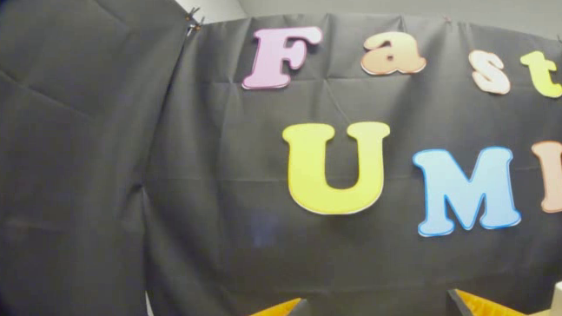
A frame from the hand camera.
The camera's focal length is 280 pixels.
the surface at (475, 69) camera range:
84 centimetres
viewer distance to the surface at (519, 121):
76 centimetres
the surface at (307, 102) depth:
103 centimetres
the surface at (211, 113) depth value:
109 centimetres
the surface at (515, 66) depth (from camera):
80 centimetres
